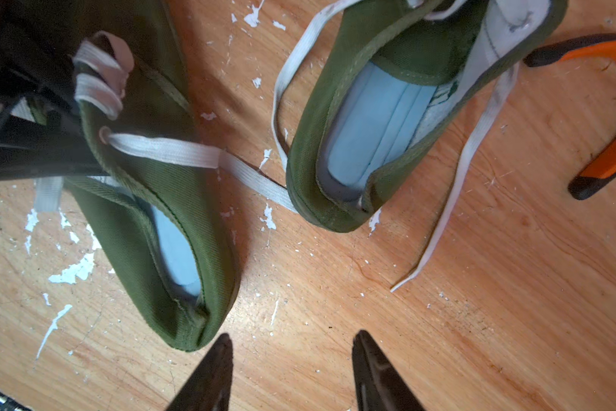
[INFO] the insole seen at [384, 105] along-axis distance ahead of gripper: 13 cm
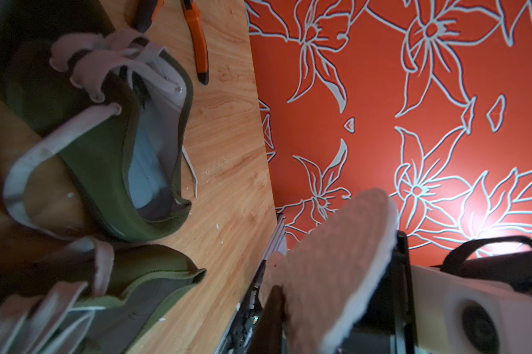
[INFO] the orange pliers seen at [148, 13] along-axis distance ahead of gripper: 23 cm
